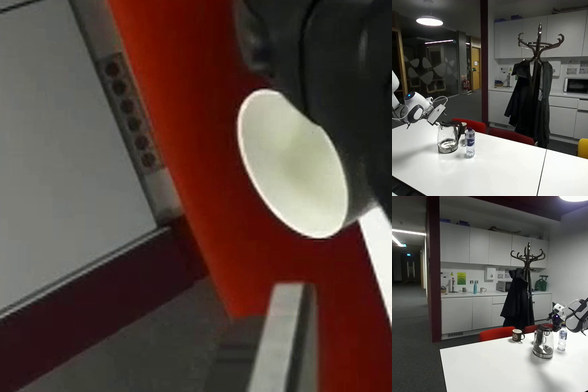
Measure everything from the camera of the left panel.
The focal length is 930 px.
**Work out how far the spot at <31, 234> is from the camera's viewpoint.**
~86 in

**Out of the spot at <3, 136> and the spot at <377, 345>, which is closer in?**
the spot at <377, 345>

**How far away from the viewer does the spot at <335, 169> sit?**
~21 in

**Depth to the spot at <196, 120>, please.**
~29 in

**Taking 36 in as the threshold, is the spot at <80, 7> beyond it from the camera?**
yes

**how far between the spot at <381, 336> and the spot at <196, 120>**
~9 in

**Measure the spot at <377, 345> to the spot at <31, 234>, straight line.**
~59 in

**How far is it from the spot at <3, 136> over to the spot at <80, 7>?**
~14 in

